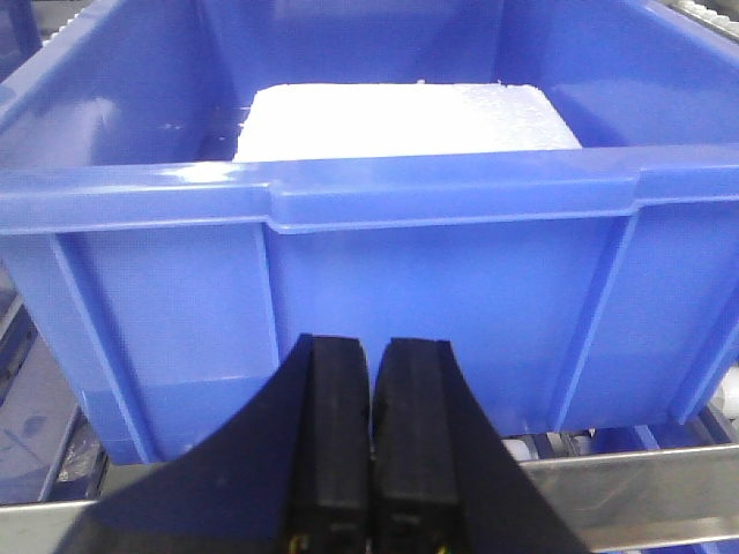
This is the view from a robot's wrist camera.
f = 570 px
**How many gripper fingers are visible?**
Two

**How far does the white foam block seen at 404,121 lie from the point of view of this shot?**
Roughly 45.2 cm

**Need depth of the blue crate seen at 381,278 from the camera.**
Roughly 22.7 cm

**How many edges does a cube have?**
Twelve edges

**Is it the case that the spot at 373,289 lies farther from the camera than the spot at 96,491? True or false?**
False

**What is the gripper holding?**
Nothing

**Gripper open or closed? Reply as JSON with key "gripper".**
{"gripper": "closed"}

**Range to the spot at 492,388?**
Roughly 27.7 cm

